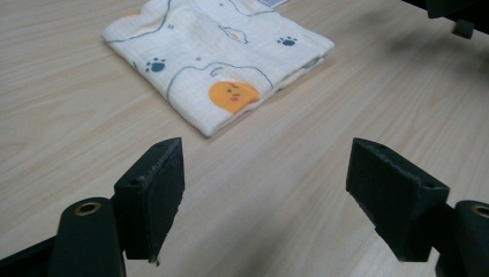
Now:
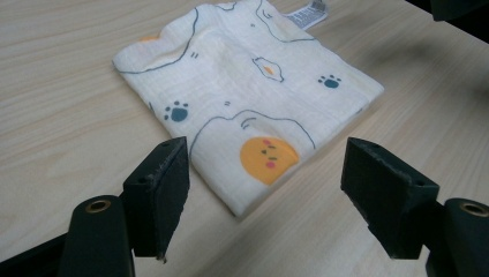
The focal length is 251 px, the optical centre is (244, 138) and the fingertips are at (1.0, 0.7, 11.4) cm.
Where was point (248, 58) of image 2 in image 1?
[216, 25]
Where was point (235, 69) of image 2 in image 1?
[205, 33]
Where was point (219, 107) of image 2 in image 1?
[191, 61]
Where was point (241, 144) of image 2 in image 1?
[210, 85]
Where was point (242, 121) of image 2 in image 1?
[211, 71]
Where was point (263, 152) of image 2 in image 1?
[228, 91]
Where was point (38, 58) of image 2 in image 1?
[38, 37]
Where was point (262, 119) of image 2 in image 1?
[227, 68]
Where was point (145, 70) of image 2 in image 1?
[129, 38]
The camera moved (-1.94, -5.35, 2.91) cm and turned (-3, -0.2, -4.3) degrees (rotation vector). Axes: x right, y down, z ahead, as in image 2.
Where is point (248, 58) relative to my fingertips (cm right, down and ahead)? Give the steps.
Same point in image 1: (216, 25)
Lens distortion: small
Without the rotation = (216, 25) rotated by (3, 0.2, 4.3) degrees = (225, 7)
Shift in y = 7 - 58 = -51 px
Pixels from centre = 7 - 138 = -131 px
Depth = (focal length * move down - pixels from centre * move ahead) / shift = (251 * (-5.35) - (-131) * 2.91) / (-51) = (-1342.85 - (-381.21)) / (-51) = -961.64 / (-51) = 18.9 cm
Right of the camera = (x - centre x) * depth / focal length = (248 - 244) * 18.9 / 251 = 0.3 cm
Down from the camera = (y - centre y) * depth / focal length = (58 - 138) * 18.9 / 251 = -6.0 cm
From the fingertips = (right, down, depth) - fingertips = (0.3, -6.0, 18.9) - (1.0, 0.7, 11.4) = (-0.7, -6.7, 7.5) cm
Would closing now pinch that exact spot? no
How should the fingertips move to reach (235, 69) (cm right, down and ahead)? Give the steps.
Same point in image 1: (205, 33)
Lens distortion: small
Without the rotation = (205, 33) rotated by (3, 0.2, 4.3) degrees = (214, 15)
Shift in y = 15 - 69 = -54 px
Pixels from centre = 15 - 138 = -123 px
Depth = (focal length * move down - pixels from centre * move ahead) / shift = (251 * (-5.35) - (-123) * 2.91) / (-54) = (-1342.85 - (-357.93)) / (-54) = -984.92 / (-54) = 18.2 cm
Right of the camera = (x - centre x) * depth / focal length = (235 - 244) * 18.2 / 251 = -0.7 cm
Down from the camera = (y - centre y) * depth / focal length = (69 - 138) * 18.2 / 251 = -5.0 cm
From the fingertips = (right, down, depth) - fingertips = (-0.7, -5.0, 18.2) - (1.0, 0.7, 11.4) = (-1.7, -5.7, 6.8) cm
Would closing now pinch that exact spot? no
